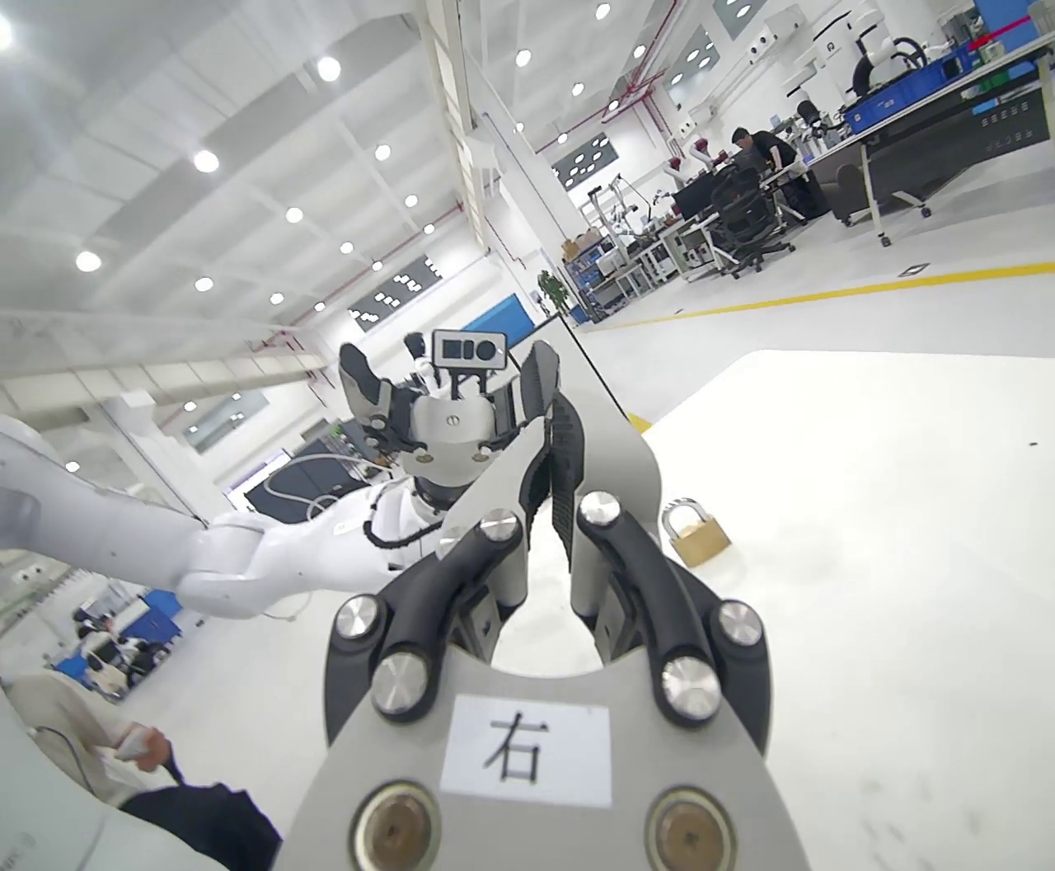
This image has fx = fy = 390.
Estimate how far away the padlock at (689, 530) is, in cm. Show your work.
Actual size ~ 4.1 cm
Edge pixels: (672, 542), (712, 516)
Size in pixels = sqrt((712 - 672)**2 + (542 - 516)**2) = 48 px
Depth = focal length * actual size / size in pixels = 390 * 4.1 / 48 = 33.3 cm
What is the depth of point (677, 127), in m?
6.295
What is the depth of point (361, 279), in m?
6.264
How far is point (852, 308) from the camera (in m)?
2.078
